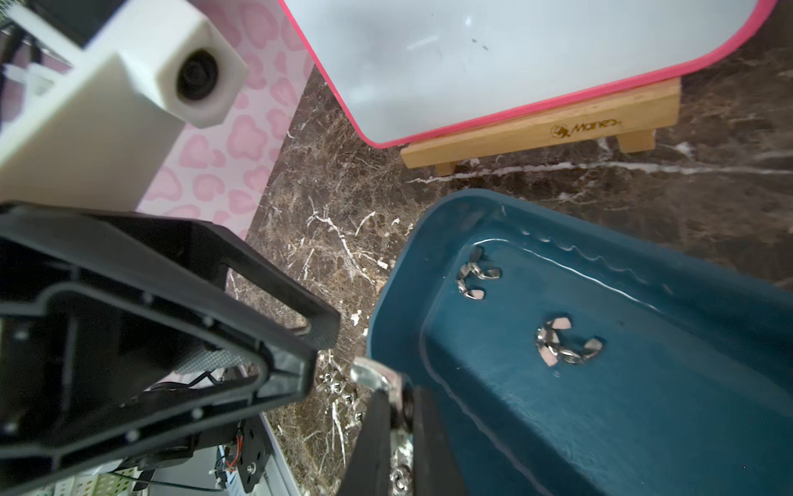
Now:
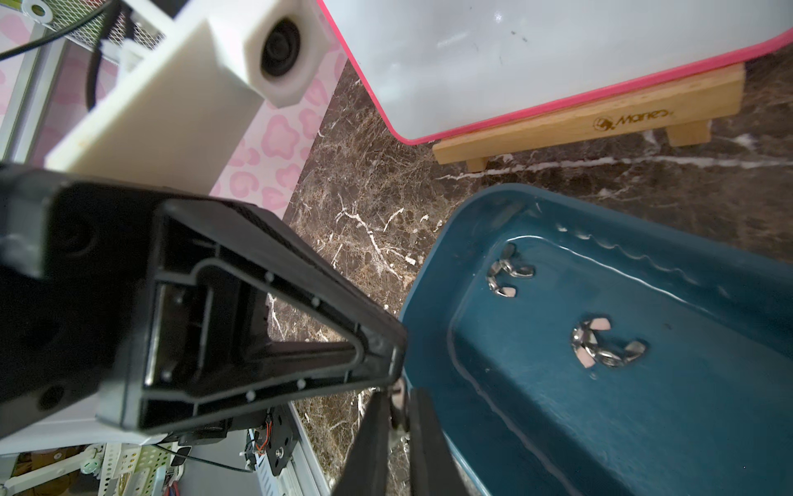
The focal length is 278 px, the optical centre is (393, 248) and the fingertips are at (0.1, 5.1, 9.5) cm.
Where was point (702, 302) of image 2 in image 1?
[650, 300]
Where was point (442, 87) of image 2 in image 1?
[409, 91]
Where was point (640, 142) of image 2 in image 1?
[595, 148]
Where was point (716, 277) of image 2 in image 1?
[661, 275]
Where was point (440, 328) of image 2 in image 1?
[412, 332]
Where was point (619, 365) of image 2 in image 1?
[579, 363]
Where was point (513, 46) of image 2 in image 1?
[475, 54]
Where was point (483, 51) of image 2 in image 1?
[447, 58]
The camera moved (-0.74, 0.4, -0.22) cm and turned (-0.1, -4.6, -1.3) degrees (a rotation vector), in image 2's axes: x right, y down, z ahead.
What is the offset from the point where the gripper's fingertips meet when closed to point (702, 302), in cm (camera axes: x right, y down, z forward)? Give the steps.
Same point in image 1: (650, 300)
Lens distortion: small
Without the rotation = (650, 300) rotated by (0.1, 4.6, 1.3) degrees = (693, 310)
Disparity in x = 693 - 702 = -9 px, too small to triangulate
Estimated depth: about 16.1 cm
Right of the camera: about 18.0 cm
Down from the camera: about 2.9 cm
Offset = (right, down, depth) - fingertips = (18.0, 2.9, 16.1) - (0.1, 5.1, 9.5) = (17.9, -2.2, 6.6) cm
If I closed now, would that point be between the fingertips? no
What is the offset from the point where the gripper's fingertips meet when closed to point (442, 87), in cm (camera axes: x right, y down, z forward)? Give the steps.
Same point in image 1: (409, 91)
Lens distortion: small
Without the rotation = (409, 91) rotated by (0.1, 4.6, 1.3) degrees = (435, 90)
Disparity in x = 435 - 442 = -7 px, too small to triangulate
Estimated depth: about 23.9 cm
Right of the camera: about 4.3 cm
Down from the camera: about -13.0 cm
Offset = (right, down, depth) - fingertips = (4.3, -13.0, 23.9) - (0.1, 5.1, 9.5) = (4.2, -18.1, 14.4) cm
If I closed now, would that point be between the fingertips? no
